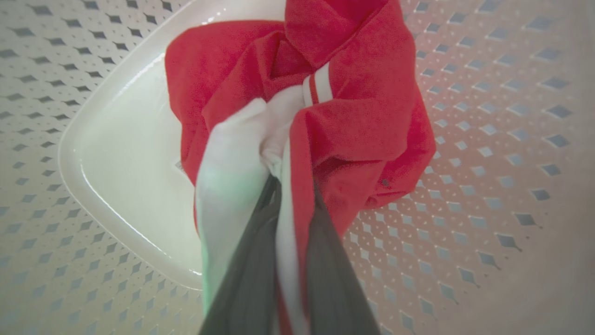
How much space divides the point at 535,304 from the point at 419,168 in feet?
0.32

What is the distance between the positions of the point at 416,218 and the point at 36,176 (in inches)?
9.85

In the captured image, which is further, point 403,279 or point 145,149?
point 145,149

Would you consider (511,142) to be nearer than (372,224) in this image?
Yes

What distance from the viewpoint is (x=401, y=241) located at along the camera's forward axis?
6.07 inches

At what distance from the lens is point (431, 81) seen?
0.16m

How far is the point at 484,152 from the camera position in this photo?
0.14 metres

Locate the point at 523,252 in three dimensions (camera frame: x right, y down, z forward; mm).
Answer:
(111, 44, 106)

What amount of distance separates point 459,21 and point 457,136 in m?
0.07

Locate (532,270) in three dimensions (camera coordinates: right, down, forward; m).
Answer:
(0.109, 0.050, 0.100)

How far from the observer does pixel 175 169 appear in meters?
0.19

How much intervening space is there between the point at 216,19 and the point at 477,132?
0.19 meters

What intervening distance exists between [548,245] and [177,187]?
23.9 cm

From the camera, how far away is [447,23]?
125mm

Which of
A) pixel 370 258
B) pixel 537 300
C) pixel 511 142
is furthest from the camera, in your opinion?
pixel 370 258

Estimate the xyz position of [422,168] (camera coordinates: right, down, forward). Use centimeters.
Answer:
(9.6, 0.5, 17.2)

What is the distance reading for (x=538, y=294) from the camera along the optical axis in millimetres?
93

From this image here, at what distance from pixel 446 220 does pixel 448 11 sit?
0.12m

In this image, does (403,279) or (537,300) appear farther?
(403,279)

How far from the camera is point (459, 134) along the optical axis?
0.509 ft

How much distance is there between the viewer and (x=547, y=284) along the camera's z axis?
9.3cm

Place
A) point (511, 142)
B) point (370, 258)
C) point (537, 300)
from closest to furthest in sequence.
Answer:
point (537, 300)
point (511, 142)
point (370, 258)

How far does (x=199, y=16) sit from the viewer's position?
149 mm
